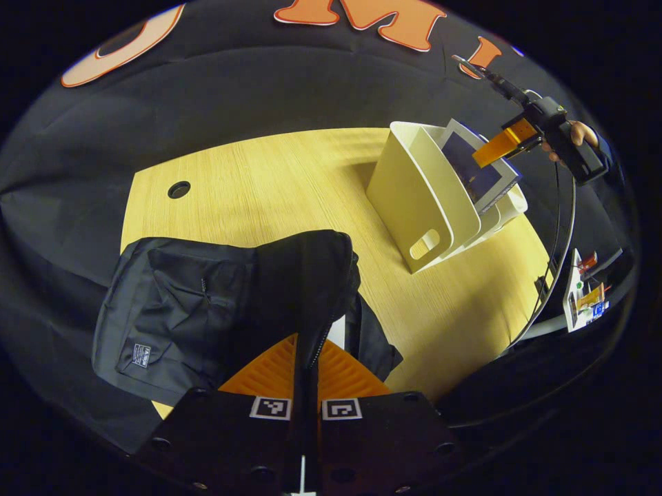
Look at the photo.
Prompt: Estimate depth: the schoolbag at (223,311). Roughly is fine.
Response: From the lens, the schoolbag at (223,311) is about 273 mm away.

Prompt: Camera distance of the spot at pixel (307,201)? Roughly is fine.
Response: The spot at pixel (307,201) has a depth from the camera of 449 mm.

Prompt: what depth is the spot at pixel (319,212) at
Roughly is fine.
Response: From the viewpoint of this photo, the spot at pixel (319,212) is 440 mm away.

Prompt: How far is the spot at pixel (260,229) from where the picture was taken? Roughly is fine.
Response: The camera sees the spot at pixel (260,229) at a depth of 398 mm.

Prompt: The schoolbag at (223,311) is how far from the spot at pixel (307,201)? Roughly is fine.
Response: distance from the spot at pixel (307,201) to the schoolbag at (223,311) is roughly 295 mm

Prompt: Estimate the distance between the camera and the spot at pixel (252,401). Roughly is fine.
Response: In camera coordinates, the spot at pixel (252,401) has a depth of 60 mm.

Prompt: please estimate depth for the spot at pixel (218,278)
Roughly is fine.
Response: Relative to the camera, the spot at pixel (218,278) sits at a depth of 291 mm.

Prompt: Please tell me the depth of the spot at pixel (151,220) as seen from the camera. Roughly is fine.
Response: The z-distance from the camera to the spot at pixel (151,220) is 364 mm.

